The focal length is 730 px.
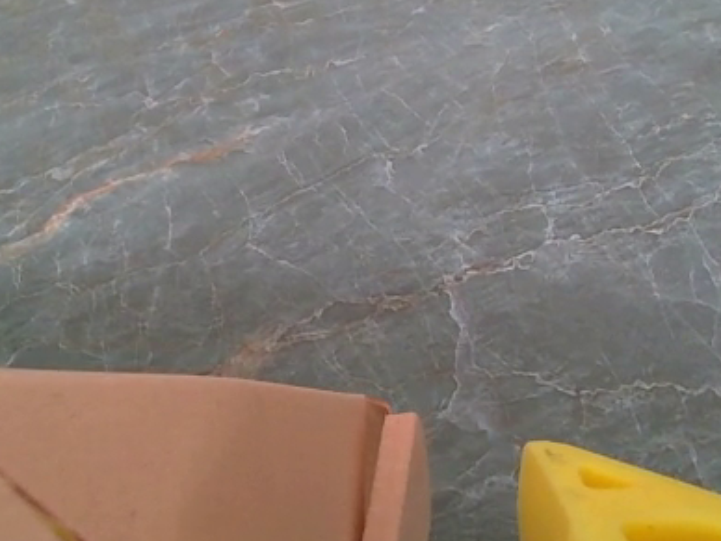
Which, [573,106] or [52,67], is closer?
[573,106]

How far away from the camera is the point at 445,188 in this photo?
0.23 metres

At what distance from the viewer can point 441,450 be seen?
180mm

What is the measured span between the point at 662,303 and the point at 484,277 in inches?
1.92

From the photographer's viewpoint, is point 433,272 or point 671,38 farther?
point 671,38

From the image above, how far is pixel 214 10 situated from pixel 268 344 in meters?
0.21

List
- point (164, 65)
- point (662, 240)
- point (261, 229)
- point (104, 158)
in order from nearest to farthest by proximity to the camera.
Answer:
point (662, 240) < point (261, 229) < point (104, 158) < point (164, 65)

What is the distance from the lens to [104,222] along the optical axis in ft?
0.88

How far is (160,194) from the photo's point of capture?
10.69 inches

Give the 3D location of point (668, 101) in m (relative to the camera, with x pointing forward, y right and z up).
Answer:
(0.234, 0.103, 0.056)

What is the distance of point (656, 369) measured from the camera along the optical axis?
0.18 m

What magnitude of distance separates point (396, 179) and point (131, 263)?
0.10m

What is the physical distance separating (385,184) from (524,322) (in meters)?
0.07

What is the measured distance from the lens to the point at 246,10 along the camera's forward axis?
1.139 ft

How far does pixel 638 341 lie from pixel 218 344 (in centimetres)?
11.8

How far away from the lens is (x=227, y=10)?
1.154 feet

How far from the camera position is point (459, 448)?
179 mm

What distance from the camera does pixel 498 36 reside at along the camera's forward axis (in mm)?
281

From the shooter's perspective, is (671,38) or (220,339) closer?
(220,339)

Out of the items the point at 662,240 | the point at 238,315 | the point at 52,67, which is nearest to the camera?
the point at 662,240

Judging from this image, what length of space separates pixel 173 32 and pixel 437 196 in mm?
190

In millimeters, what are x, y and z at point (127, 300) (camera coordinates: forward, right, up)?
(241, -75, -9)

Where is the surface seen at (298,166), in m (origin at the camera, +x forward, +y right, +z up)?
(0.262, -0.022, 0.038)
